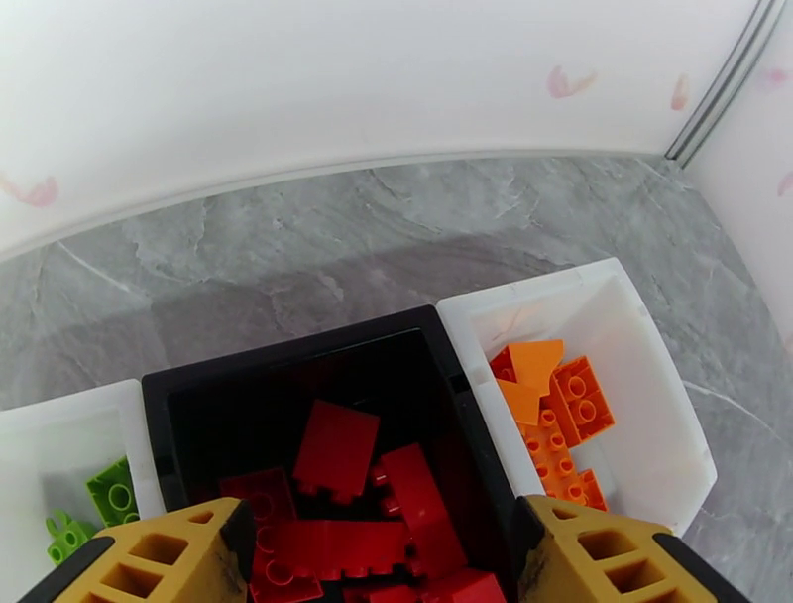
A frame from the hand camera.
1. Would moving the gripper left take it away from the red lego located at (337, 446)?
no
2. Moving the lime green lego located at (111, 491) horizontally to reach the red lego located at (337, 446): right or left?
right
